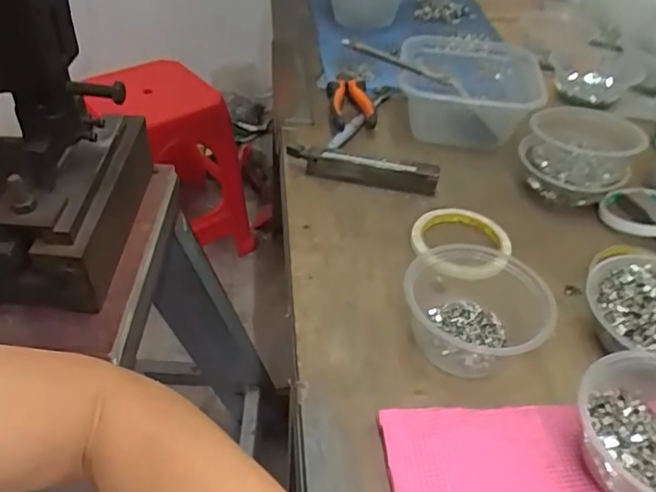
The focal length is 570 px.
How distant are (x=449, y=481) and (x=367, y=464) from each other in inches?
2.31

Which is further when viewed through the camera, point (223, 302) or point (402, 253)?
point (223, 302)

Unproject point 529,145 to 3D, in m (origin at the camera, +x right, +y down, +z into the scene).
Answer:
(0.230, -0.115, 0.659)

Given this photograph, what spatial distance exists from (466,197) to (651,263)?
0.204m

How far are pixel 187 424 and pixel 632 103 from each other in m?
0.753

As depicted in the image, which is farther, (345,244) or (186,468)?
(345,244)

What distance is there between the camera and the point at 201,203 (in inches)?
58.38

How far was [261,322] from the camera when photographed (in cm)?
147.8

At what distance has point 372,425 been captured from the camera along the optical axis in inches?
17.07

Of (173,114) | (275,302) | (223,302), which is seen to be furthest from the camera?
(275,302)

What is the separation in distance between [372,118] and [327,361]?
0.350 metres

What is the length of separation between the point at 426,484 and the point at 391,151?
43.8cm

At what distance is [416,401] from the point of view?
45.7 cm

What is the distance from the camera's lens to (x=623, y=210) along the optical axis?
2.146ft

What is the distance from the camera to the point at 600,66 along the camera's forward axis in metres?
0.830

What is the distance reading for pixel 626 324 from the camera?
18.08 inches

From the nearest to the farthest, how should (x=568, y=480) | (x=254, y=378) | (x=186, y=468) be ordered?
(x=186, y=468)
(x=568, y=480)
(x=254, y=378)

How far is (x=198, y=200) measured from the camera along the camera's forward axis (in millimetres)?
1471

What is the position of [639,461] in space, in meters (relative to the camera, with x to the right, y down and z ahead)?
(0.212, 0.147, 0.397)

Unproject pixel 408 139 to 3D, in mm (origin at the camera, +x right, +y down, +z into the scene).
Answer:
(101, -134, 716)

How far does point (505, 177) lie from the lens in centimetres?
67.7

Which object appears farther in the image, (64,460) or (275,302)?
(275,302)

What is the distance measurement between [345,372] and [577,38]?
66.9cm
